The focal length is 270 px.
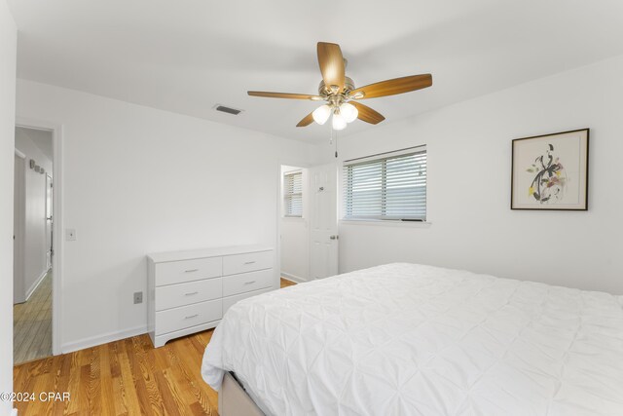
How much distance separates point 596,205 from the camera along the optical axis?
2.00 metres

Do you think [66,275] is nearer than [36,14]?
No

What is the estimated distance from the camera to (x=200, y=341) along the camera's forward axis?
260cm

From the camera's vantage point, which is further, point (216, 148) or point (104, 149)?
point (216, 148)

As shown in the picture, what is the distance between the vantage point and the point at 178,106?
9.16 feet

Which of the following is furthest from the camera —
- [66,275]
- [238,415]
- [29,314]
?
[29,314]

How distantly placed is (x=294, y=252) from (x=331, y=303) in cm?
322

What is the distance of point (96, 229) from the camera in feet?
8.31

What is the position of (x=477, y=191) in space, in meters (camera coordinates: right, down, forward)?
(1.59, -0.16, 2.60)

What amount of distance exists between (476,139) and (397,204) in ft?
3.59

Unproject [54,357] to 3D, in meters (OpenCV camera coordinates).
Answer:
(-2.16, 1.26, 2.28)

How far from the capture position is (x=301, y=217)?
15.3 ft

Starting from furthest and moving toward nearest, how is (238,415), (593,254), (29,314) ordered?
1. (29,314)
2. (593,254)
3. (238,415)

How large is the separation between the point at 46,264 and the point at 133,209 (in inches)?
158

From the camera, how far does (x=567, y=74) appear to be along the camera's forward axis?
2.09 m

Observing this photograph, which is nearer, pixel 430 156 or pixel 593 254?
pixel 593 254

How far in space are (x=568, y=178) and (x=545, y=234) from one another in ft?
1.53

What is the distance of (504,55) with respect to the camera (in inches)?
73.8

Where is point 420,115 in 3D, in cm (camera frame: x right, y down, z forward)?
(121, -103, 301)

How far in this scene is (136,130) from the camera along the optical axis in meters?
2.75

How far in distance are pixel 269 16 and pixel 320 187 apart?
8.77 ft

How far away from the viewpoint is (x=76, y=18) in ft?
5.03

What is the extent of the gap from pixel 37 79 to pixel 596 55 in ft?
13.9
